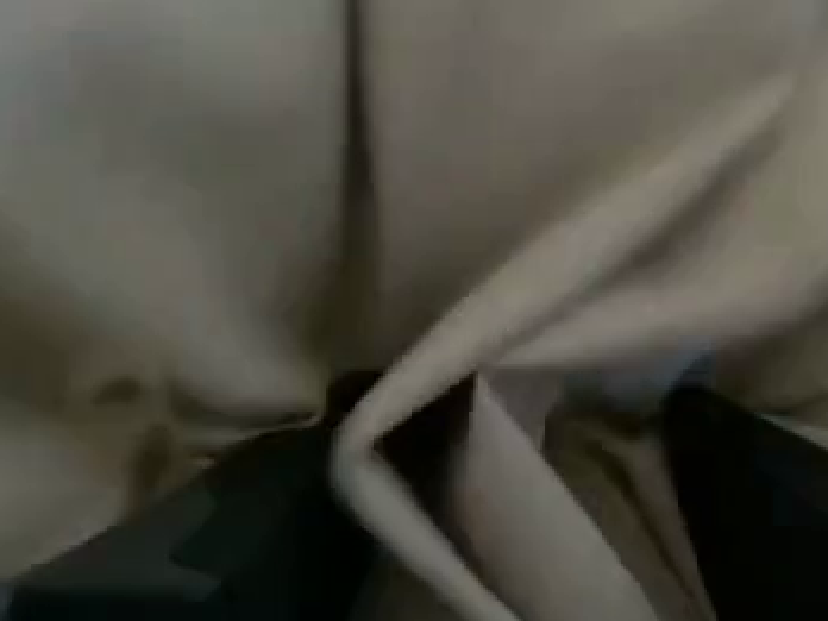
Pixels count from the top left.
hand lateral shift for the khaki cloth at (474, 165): left 0.7 centimetres
